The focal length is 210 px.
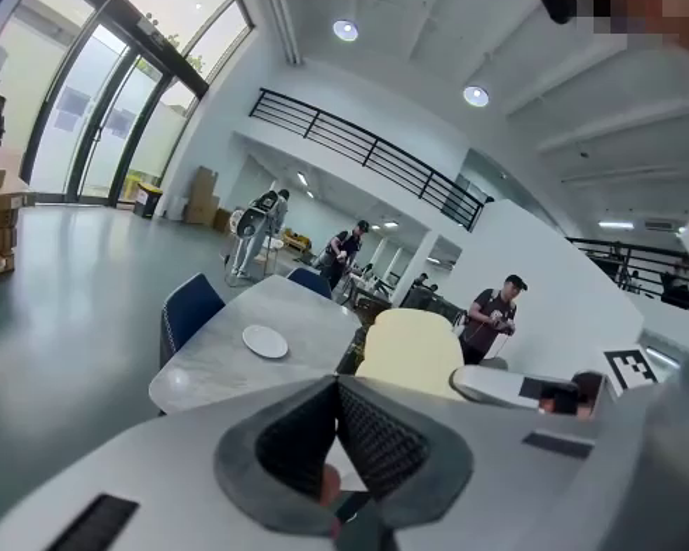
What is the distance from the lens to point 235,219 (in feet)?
10.388

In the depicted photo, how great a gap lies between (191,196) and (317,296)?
4.384m

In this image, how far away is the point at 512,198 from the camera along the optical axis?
489.2 centimetres

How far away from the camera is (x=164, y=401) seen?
0.295 metres

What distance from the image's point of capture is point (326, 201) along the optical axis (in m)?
6.058

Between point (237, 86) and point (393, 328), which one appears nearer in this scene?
point (393, 328)

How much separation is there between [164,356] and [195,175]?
16.094 feet

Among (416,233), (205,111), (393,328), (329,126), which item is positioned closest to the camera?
(393,328)

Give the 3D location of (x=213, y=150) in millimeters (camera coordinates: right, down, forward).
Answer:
(-2893, -2808, 3829)

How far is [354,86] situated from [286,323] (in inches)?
229.96

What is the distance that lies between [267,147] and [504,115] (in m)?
6.136

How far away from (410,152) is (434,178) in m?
0.847

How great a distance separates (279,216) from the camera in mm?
2871

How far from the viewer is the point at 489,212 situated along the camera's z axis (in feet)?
14.388

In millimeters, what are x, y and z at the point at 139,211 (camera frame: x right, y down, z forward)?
(-3640, -1150, 2746)

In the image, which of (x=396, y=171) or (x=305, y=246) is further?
(x=305, y=246)

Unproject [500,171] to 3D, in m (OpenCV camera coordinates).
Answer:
(4.188, -2.740, 4.641)

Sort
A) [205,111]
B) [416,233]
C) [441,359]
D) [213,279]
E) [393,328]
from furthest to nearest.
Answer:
[416,233] > [205,111] > [213,279] > [393,328] > [441,359]

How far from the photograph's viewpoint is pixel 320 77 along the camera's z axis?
4.053 meters

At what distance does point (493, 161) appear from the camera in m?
4.466

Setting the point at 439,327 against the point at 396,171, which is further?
the point at 396,171

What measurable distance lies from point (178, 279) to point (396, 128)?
528.5 centimetres

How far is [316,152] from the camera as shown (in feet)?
14.344
